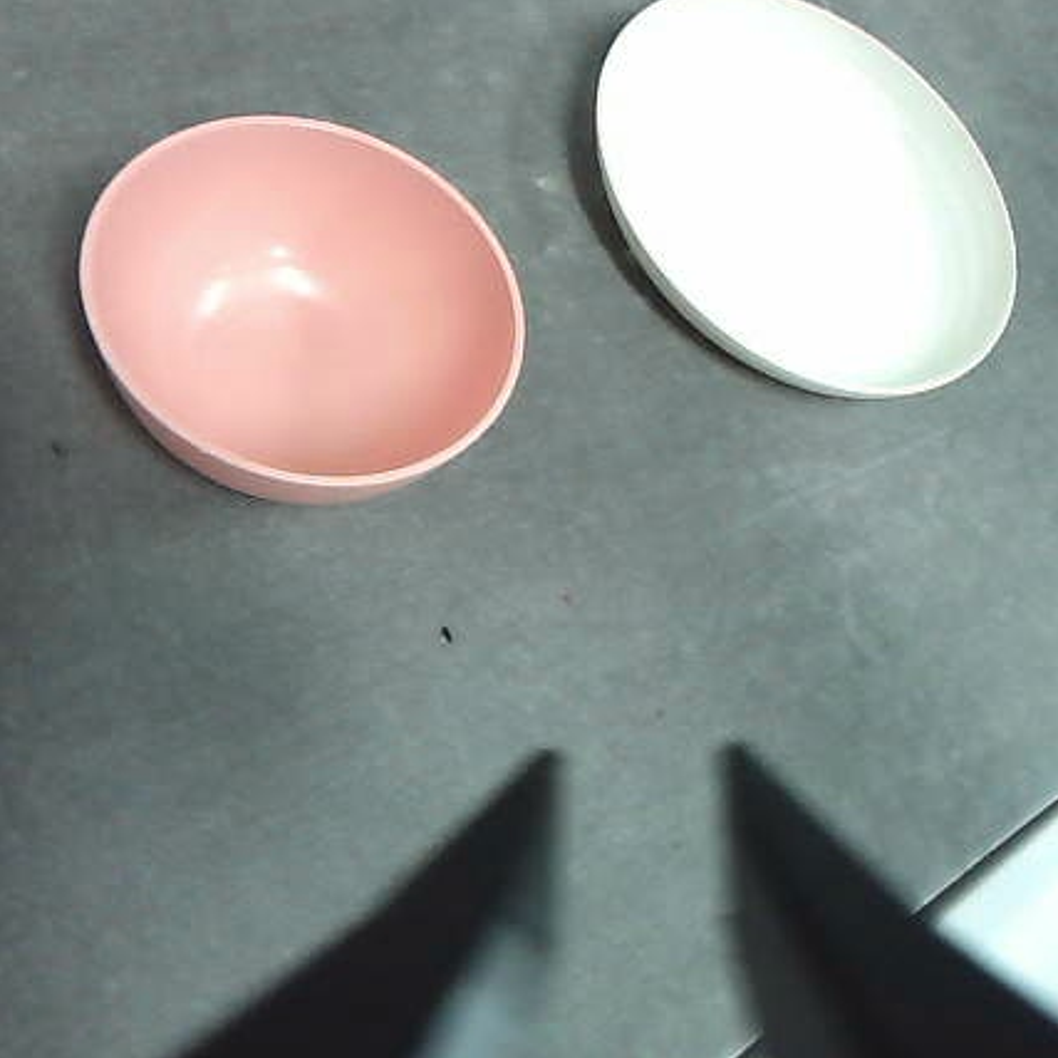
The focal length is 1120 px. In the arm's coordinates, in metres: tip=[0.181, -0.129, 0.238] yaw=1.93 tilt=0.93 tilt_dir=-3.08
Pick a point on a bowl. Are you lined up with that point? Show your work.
Bowl: pixel (306, 308)
Going straight down, the gripper lands at: (355, 998)
Error right in the picture: about -0.044 m
Error up in the picture: about 0.204 m
Picture right, in the arm's axes = (cos(yaw), sin(yaw)) = (cos(1.93), sin(1.93)) = (-0.352, 0.936)
Picture up, in the arm's axes = (-sin(yaw), cos(yaw)) = (-0.936, -0.352)
Move = error right * picture right + error up * picture up = -0.044 * (-0.352, 0.936) + 0.204 * (-0.936, -0.352) = (-0.175, -0.113) m
New position = tip + move = (0.181, -0.129) + (-0.175, -0.113) = (0.006, -0.242) m
Length of the move = sqrt((-0.175)^2 + (-0.113)^2) = 0.208 m
Lined up (within 0.02 m)? 0.208 >= 0.02, so no
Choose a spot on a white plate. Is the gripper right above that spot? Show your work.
White plate: pixel (806, 196)
Going straight down, the gripper lands at: (355, 998)
Error right in the picture: about 0.154 m
Error up in the picture: about 0.329 m
Picture right, in the arm's axes = (cos(yaw), sin(yaw)) = (cos(1.93), sin(1.93)) = (-0.352, 0.936)
Picture up, in the arm's axes = (-sin(yaw), cos(yaw)) = (-0.936, -0.352)
Move = error right * picture right + error up * picture up = 0.154 * (-0.352, 0.936) + 0.329 * (-0.936, -0.352) = (-0.362, 0.028) m
New position = tip + move = (0.181, -0.129) + (-0.362, 0.028) = (-0.181, -0.101) m
Length of the move = sqrt((-0.362)^2 + 0.028^2) = 0.363 m
Lined up (within 0.02 m)? 0.363 >= 0.02, so no
